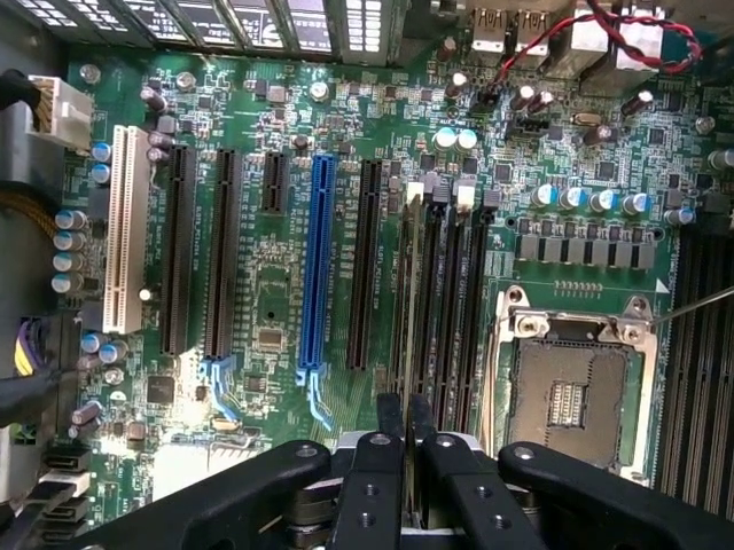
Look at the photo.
white socket pixel: (124, 229)
pixel (193, 97) depth (from camera): 195 millimetres
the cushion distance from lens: no cushion in view
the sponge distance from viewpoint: sponge not visible
CPU socket (x, y): (570, 395)
